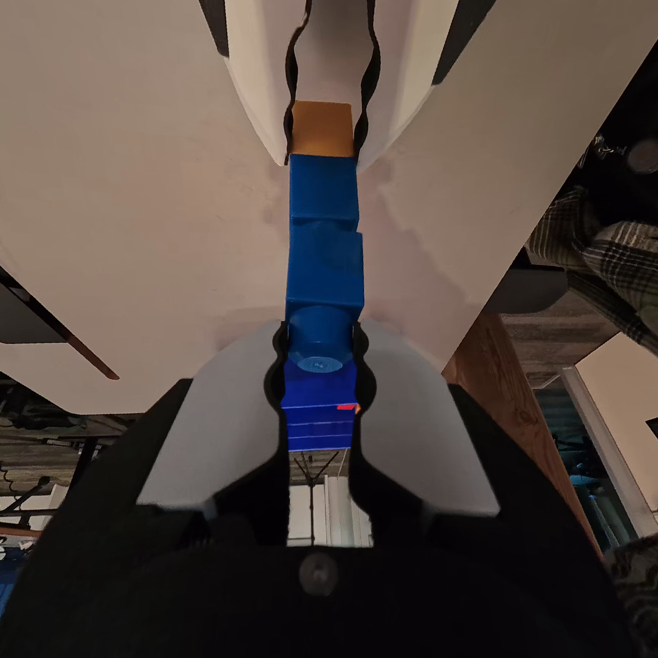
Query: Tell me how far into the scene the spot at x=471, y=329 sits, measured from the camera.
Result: Maybe 87.0 centimeters.
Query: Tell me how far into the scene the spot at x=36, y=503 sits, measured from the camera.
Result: Maybe 429.7 centimeters.
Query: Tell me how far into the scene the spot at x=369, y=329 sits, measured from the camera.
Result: Maybe 11.9 centimeters.
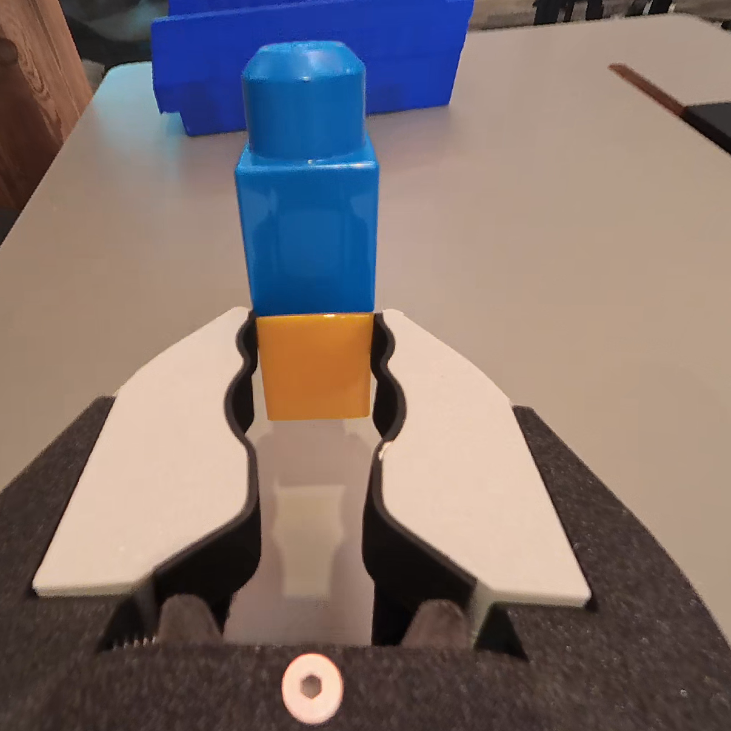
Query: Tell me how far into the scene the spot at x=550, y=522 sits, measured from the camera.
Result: Maybe 7.5 centimeters.
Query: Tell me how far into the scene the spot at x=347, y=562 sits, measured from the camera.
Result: Maybe 20.2 centimeters.
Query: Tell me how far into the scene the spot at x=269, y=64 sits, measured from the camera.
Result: Maybe 9.4 centimeters.
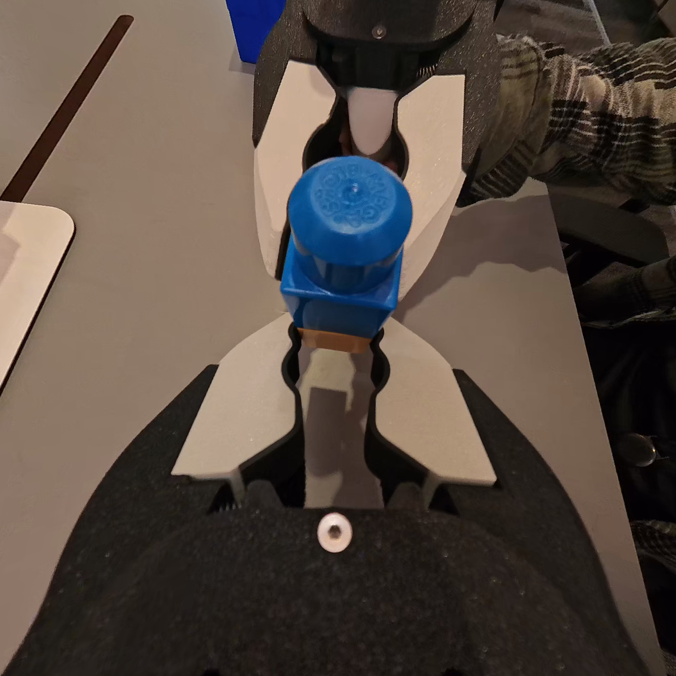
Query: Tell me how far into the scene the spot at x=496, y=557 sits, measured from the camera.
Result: Maybe 4.7 centimeters.
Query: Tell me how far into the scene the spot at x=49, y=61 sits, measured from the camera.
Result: Maybe 34.7 centimeters.
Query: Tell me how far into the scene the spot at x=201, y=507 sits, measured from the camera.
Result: Maybe 5.6 centimeters.
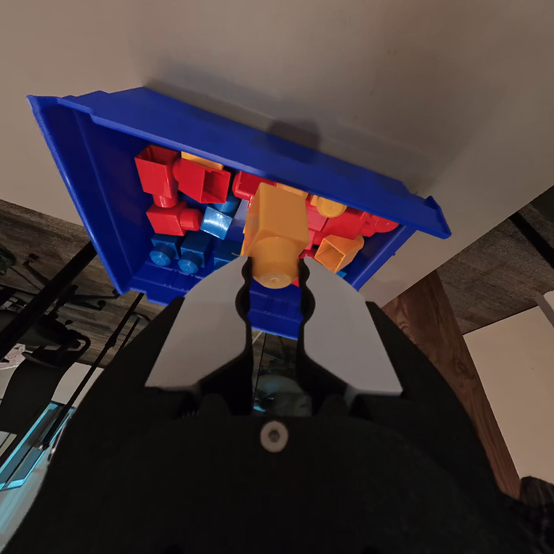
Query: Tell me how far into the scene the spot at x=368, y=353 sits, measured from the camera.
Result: Maybe 7.2 centimeters.
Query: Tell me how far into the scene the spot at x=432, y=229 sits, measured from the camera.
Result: Maybe 16.4 centimeters.
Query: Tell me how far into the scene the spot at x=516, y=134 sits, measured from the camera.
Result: Maybe 19.7 centimeters.
